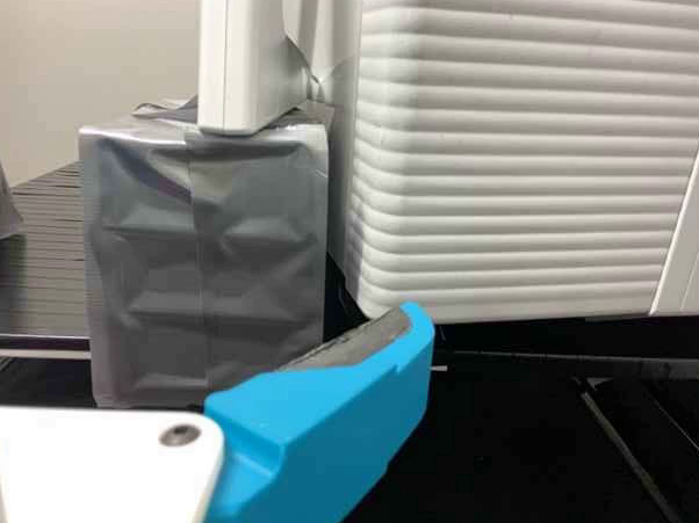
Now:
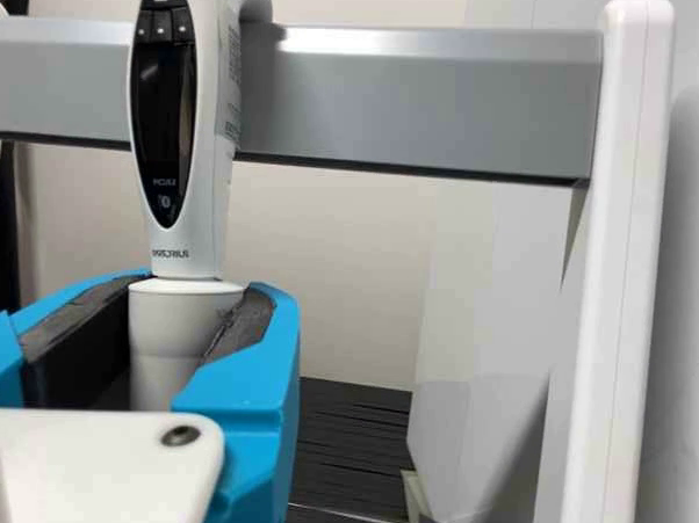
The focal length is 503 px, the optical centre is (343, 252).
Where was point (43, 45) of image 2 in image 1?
out of view
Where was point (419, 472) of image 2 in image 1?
hidden
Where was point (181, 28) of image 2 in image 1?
out of view
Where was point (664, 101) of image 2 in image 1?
out of view
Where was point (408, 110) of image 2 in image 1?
out of view
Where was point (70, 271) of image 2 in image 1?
out of view
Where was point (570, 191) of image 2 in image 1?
out of view
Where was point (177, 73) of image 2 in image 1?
out of view
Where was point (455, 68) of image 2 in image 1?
out of view
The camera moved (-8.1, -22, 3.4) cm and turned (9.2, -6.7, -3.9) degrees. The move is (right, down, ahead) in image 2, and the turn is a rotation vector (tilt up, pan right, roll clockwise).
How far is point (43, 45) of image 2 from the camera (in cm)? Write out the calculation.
Match in image 1: out of view, so can't triangulate
Estimated depth ≈ 20.5 cm
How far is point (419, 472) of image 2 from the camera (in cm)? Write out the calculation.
Match in image 1: hidden, so can't triangulate
Estimated depth ≈ 45.5 cm
